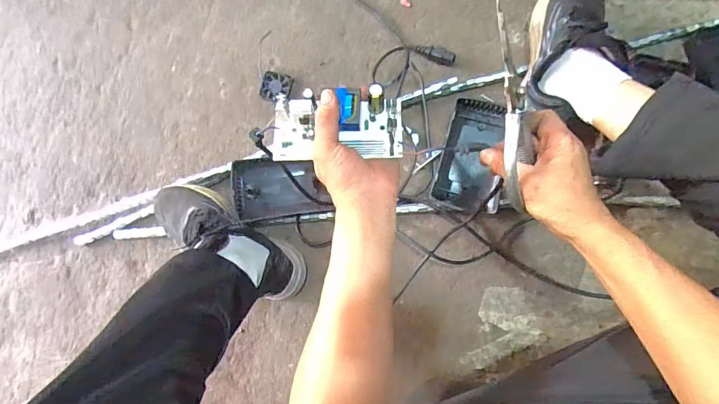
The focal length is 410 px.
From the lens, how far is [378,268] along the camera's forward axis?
38.0cm

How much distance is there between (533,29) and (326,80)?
34.6cm

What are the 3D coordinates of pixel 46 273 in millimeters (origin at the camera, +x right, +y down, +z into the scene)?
(-535, 123, 698)

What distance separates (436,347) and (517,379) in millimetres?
196

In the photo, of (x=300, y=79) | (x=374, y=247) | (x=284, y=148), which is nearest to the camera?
(x=374, y=247)

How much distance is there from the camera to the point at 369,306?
36.8cm

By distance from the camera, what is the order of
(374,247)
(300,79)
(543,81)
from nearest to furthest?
(374,247) → (543,81) → (300,79)

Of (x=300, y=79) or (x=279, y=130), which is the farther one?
(x=300, y=79)

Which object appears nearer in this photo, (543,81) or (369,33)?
(543,81)

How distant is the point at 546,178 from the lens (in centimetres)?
37.6

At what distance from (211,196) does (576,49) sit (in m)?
0.576

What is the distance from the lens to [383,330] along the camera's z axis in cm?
37.2

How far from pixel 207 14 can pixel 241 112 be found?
0.687ft

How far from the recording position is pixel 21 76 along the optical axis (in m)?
0.756

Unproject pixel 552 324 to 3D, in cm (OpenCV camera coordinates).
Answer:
(28.8, 18.3, 61.0)

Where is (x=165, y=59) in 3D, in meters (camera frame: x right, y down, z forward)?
(-0.355, -0.260, 0.744)

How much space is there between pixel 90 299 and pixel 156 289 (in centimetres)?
33.3

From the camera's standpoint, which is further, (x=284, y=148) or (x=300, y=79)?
(x=300, y=79)

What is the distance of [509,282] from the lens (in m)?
0.626

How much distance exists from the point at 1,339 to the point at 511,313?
33.14 inches

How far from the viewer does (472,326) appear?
2.045 feet

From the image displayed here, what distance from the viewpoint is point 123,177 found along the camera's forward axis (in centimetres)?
71.9

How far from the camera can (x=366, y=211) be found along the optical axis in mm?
384
